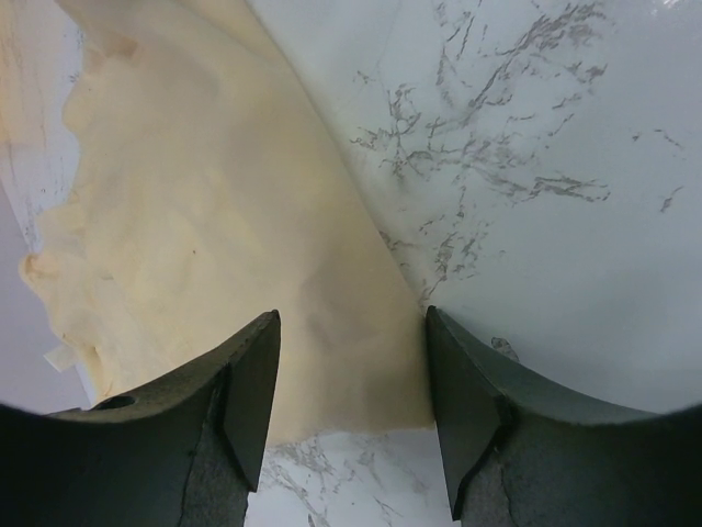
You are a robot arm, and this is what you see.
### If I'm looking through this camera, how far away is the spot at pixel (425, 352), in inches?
~6.1 in

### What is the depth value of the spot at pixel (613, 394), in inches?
~4.6 in

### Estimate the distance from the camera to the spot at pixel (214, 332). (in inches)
~9.3 in

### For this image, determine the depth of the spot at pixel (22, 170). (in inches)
~19.4 in

